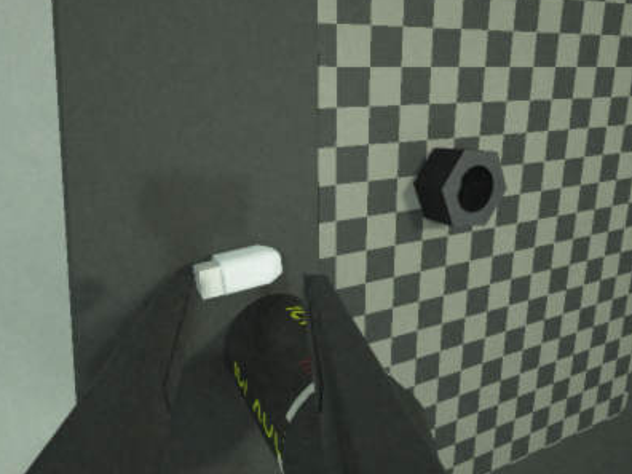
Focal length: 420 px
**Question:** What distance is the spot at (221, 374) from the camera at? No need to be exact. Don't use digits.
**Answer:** Two hundred two millimetres.

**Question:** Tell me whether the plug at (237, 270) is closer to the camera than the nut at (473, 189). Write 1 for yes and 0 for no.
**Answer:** 1

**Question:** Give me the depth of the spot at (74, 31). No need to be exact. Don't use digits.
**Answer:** One hundred thirty-five millimetres.

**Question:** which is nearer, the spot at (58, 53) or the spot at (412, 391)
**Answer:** The spot at (58, 53).

